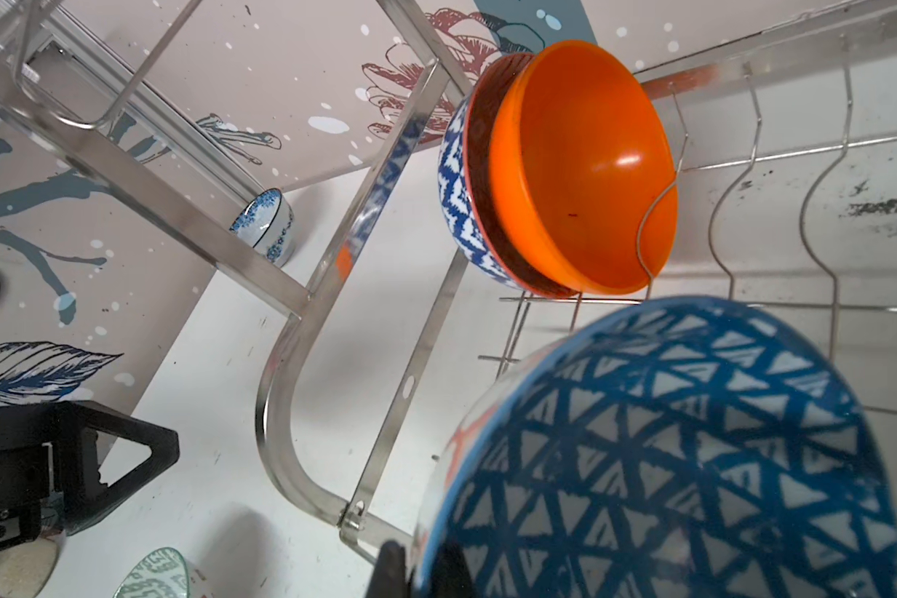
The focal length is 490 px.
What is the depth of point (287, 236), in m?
0.605
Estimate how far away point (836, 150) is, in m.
0.267
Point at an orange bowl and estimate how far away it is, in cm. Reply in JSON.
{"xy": [580, 150], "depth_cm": 26.6}
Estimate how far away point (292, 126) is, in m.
0.701
